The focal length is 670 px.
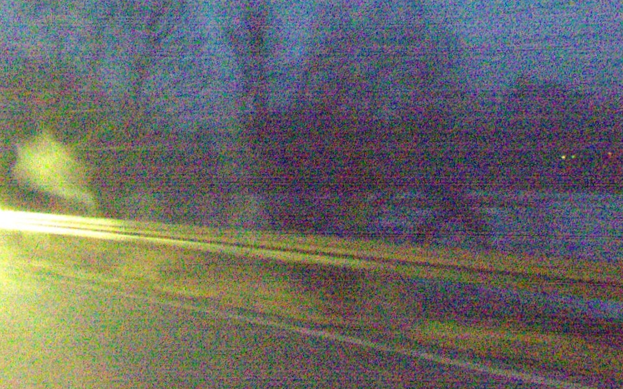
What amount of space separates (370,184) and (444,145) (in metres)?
4.42

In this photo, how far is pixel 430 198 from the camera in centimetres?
4098

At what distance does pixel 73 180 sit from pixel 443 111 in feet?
91.3

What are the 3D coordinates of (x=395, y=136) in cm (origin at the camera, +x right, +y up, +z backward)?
(369, 252, -2960)

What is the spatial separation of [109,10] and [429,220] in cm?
4284

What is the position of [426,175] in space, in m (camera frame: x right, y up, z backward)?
(6.24, 1.06, -36.73)

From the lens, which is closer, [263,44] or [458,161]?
[458,161]

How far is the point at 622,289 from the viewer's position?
49.7m

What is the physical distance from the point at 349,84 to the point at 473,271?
12.4 meters

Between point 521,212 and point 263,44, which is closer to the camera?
point 521,212

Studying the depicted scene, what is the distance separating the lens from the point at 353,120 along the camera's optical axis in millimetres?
31447

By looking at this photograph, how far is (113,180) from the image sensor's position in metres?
44.5

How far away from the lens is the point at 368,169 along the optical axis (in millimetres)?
30650

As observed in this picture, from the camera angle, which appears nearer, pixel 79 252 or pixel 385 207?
pixel 79 252

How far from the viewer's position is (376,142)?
30.7 metres

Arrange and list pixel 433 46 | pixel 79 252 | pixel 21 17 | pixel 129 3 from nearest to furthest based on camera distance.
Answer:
pixel 129 3 < pixel 79 252 < pixel 433 46 < pixel 21 17

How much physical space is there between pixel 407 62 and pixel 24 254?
24503mm

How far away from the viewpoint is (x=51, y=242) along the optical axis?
436 inches

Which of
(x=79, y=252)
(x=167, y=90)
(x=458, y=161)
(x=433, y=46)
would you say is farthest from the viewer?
(x=167, y=90)

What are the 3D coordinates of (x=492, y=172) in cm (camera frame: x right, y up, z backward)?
(1230, 152, -4626)

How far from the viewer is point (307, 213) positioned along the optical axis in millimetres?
40954

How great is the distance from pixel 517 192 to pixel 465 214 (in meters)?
7.27

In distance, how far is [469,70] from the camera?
30.2m
